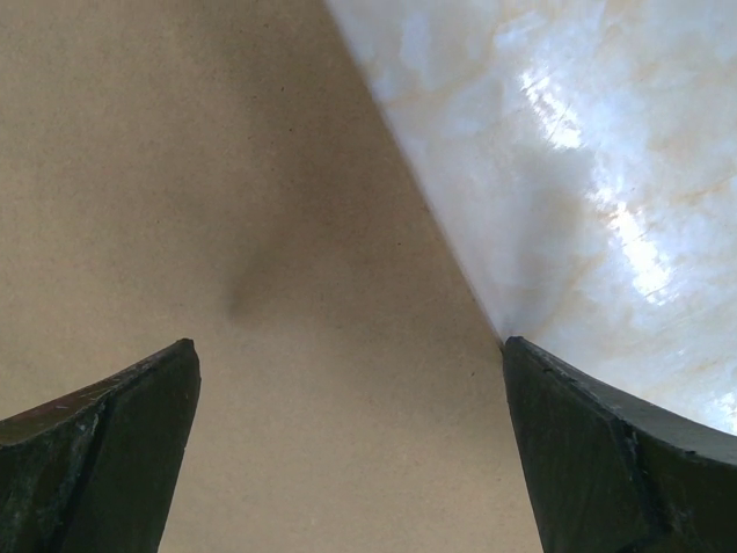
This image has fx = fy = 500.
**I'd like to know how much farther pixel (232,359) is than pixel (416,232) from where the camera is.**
approx. 24 mm

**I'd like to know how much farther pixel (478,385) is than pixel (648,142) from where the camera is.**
approx. 31 mm

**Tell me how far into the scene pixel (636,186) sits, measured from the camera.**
approx. 131 mm

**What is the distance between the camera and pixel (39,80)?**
approx. 147 mm

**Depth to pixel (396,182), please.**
approx. 141 mm

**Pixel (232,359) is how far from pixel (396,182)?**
approx. 82 mm

